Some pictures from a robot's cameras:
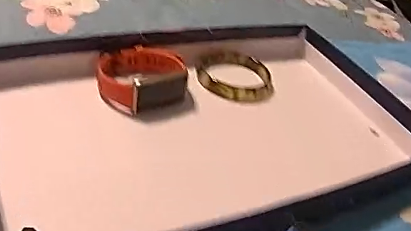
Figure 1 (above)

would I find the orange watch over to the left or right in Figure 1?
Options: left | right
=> left
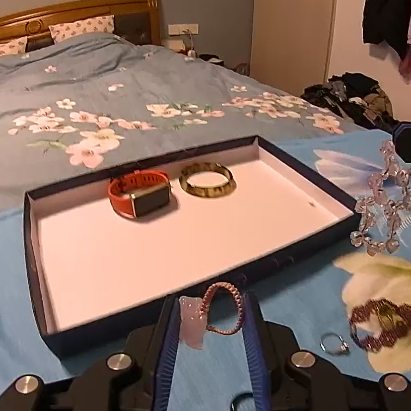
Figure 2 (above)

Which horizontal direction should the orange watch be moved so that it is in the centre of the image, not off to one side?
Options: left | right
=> right
